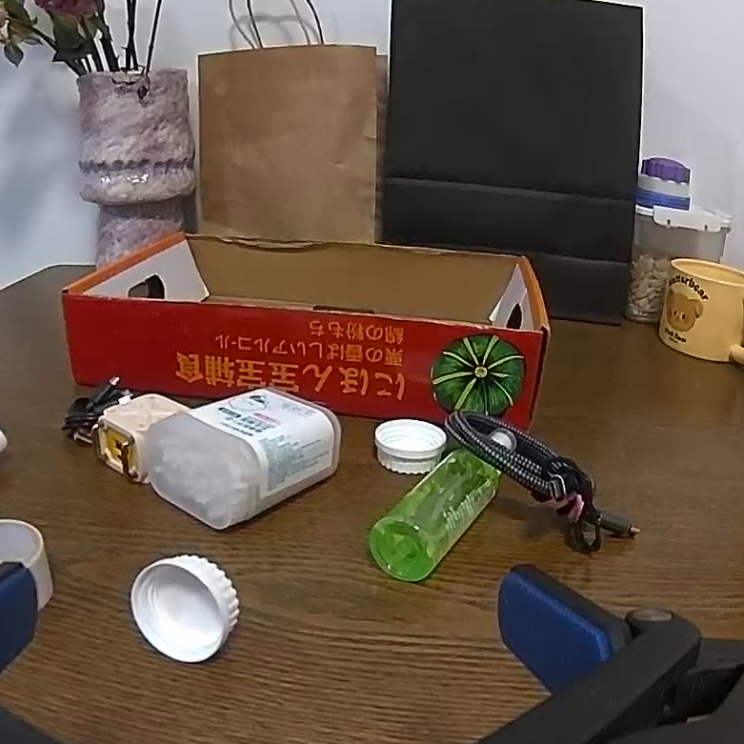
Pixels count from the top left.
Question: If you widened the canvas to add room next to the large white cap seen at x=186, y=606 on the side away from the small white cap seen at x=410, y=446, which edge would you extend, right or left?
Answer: Left

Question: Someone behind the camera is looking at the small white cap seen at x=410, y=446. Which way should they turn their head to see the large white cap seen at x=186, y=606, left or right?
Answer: Left

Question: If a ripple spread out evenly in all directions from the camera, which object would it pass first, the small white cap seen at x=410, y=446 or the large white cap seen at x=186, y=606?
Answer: The large white cap

